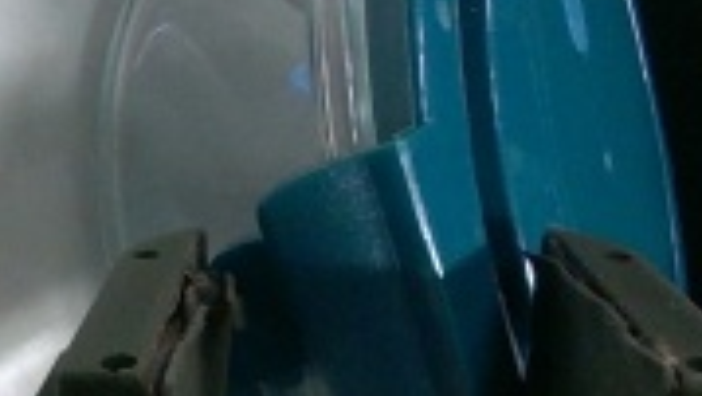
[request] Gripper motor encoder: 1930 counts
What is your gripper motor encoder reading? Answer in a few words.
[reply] 1930 counts
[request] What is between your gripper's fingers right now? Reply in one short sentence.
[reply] A glossy teal-blue part with a protruding tab is between the fingers, though it's not clear whether they are gripping it.
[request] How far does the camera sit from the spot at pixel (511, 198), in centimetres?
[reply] Maybe 10.4 cm.
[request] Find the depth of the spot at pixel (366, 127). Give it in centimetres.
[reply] Roughly 9.3 cm from the viewpoint.
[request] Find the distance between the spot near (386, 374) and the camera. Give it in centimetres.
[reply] It's roughly 9.0 cm from the lens.
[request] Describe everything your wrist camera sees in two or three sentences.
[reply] Two grey gripper fingers with worn inner pads reach in from the bottom corners. Between and beyond them is a glossy teal-blue object with a protruding tab, next to a clear, rounded, see-through part. The left side of the view is pale grey and the far right edge is nearly black.
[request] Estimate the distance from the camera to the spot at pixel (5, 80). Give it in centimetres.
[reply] Around 12.6 cm.
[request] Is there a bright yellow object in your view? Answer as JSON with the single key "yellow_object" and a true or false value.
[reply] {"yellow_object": false}
